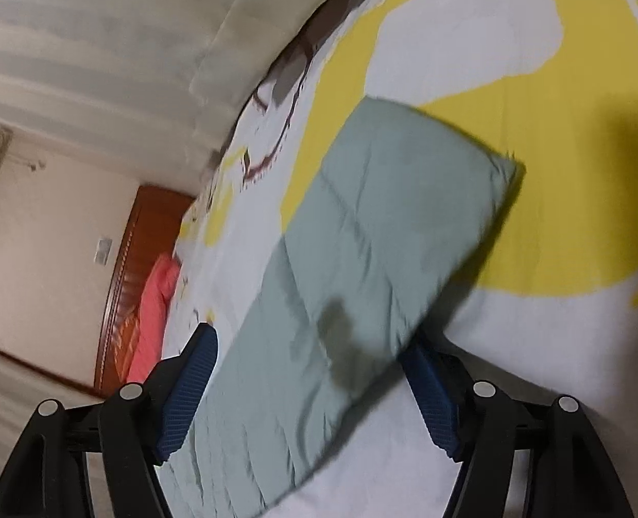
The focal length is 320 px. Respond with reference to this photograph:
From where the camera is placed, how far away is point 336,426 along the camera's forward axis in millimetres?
132

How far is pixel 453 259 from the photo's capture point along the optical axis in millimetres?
98

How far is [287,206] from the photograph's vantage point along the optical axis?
0.262m

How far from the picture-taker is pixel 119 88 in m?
0.483

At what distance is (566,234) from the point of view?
0.231ft

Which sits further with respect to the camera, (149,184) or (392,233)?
(149,184)

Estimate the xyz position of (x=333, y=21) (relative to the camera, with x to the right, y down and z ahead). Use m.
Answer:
(0.019, -0.264, 0.283)

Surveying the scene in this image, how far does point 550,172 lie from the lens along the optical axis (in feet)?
0.253

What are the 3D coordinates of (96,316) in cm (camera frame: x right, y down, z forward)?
(-135.4, 36.2, 158.3)

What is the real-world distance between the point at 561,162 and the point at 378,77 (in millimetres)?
147

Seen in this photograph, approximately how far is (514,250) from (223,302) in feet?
1.139

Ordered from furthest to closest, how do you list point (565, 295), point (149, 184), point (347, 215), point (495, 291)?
point (149, 184)
point (347, 215)
point (495, 291)
point (565, 295)

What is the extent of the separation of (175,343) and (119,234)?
1.249 metres

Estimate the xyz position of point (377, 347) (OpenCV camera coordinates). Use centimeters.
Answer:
(2.2, 3.4, 11.7)

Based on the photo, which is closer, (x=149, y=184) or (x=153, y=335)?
(x=153, y=335)

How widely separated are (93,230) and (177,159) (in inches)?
45.63

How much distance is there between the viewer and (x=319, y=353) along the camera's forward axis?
0.148 m

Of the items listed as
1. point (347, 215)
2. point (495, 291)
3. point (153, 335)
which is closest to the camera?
point (495, 291)

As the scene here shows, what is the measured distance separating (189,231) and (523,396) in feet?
4.833

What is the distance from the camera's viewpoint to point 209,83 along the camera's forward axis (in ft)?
1.191

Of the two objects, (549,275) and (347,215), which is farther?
(347,215)

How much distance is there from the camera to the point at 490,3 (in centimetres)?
10.5
